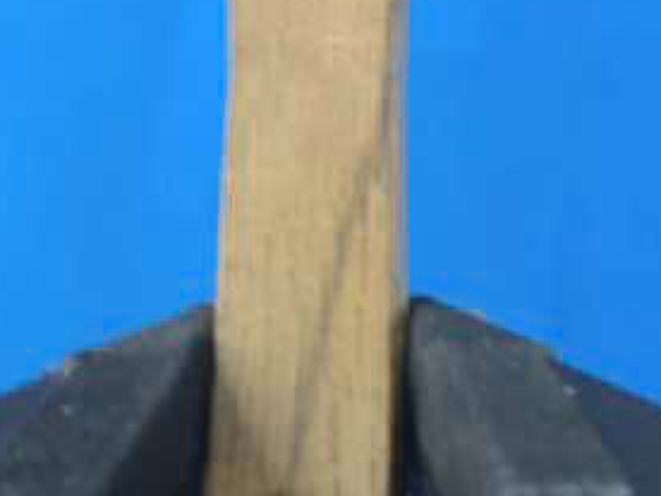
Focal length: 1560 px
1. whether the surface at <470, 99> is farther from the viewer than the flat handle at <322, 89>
Yes.
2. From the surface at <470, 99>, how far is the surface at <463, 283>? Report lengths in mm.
48 mm.
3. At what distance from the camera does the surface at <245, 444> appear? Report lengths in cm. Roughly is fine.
13 cm.
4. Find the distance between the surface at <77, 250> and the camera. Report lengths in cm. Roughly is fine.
34 cm.
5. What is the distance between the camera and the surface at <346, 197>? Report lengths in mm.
134 mm.
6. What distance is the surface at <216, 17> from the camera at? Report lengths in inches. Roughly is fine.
15 in.
